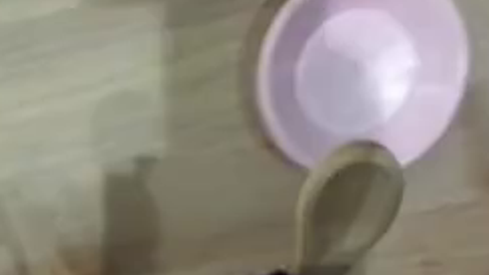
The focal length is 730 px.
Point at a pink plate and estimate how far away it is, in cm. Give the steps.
Pixel: (367, 57)
Edges: (259, 63), (467, 63)
Span in pixels = 467 - 259 = 208 px
Real span ≈ 7.9 cm
Depth = focal length · real span / span in pixels = 730 · 7.9 / 208 = 27.7 cm
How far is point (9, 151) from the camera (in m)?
0.281
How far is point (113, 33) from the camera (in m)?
0.271
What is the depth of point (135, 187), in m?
0.288
